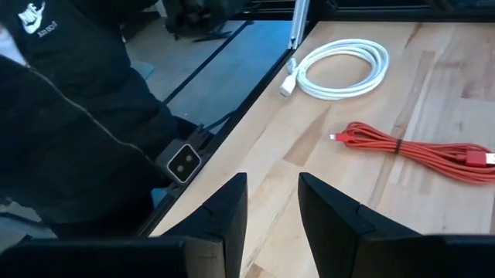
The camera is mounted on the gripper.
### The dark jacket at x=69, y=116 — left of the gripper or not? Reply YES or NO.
YES

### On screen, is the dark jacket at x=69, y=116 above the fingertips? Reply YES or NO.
YES

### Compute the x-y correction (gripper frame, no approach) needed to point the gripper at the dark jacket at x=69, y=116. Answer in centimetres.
left 28.6 centimetres / down 4.3 centimetres

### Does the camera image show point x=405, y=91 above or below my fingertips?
above

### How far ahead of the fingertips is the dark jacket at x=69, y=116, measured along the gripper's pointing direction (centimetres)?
around 26.5 centimetres

